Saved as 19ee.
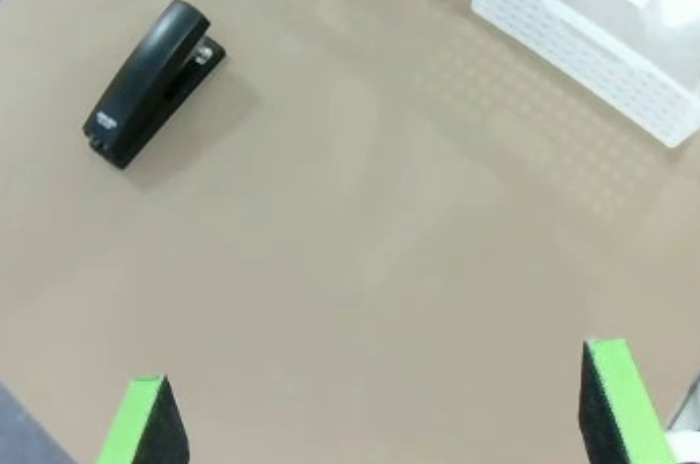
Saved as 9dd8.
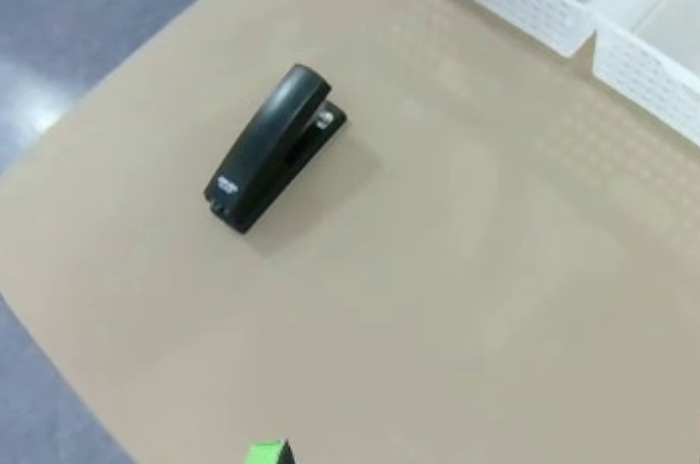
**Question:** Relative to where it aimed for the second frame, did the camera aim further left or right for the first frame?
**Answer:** right

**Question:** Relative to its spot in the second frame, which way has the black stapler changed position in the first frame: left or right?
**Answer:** left

